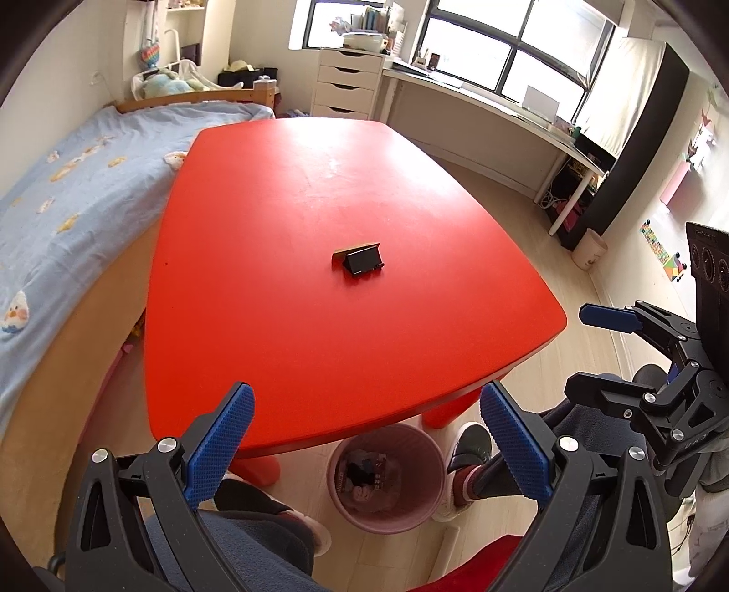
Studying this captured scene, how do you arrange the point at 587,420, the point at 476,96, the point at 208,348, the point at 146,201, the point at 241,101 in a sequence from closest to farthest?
the point at 208,348
the point at 587,420
the point at 146,201
the point at 241,101
the point at 476,96

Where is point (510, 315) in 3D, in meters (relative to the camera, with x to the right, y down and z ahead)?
(0.175, 0.008, 0.311)

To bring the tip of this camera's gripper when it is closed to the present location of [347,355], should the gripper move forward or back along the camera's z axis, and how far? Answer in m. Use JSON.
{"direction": "forward", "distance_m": 0.109}

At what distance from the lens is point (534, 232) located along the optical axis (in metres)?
1.51

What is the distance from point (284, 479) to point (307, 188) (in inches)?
23.48

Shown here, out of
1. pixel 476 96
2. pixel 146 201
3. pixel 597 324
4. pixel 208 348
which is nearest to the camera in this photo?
pixel 597 324

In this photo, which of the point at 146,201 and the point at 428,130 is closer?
the point at 146,201

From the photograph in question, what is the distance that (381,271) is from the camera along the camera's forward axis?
31.0cm

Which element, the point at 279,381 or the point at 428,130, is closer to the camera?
the point at 279,381

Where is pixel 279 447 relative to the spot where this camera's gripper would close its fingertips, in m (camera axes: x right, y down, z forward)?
(-0.068, 0.072, 0.060)

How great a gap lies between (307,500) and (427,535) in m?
0.30

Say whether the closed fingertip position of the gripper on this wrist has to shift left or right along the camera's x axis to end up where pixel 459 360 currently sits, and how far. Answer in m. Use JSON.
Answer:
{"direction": "right", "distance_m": 0.089}

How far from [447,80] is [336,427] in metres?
1.83

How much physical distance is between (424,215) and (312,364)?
28.7 centimetres

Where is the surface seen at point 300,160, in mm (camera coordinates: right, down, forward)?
(-120, -267, 443)

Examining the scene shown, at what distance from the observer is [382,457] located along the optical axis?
0.58 m

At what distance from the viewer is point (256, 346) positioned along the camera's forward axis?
8.88 inches

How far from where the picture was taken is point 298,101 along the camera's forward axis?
66.35 inches

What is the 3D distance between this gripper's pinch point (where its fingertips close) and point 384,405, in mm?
99

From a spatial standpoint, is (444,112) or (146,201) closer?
(146,201)

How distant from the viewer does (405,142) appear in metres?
0.60

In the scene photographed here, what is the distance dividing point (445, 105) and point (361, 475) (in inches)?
83.46

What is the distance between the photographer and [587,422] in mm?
253

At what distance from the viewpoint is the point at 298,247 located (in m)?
0.31

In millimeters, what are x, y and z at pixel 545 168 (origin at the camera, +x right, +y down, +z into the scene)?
(1366, -1086, 1637)

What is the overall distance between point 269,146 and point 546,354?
1.11 meters

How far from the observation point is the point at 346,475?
54.5 cm
